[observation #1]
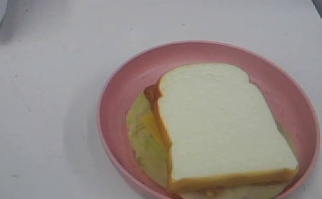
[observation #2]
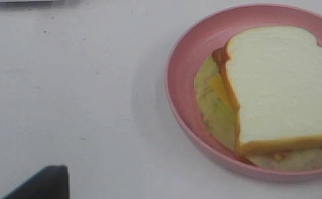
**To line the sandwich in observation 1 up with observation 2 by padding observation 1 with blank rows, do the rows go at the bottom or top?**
Bottom.

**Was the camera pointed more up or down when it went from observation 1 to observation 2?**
Down.

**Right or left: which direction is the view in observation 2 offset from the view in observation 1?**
Left.

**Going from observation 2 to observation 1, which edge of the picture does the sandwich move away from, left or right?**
Right.

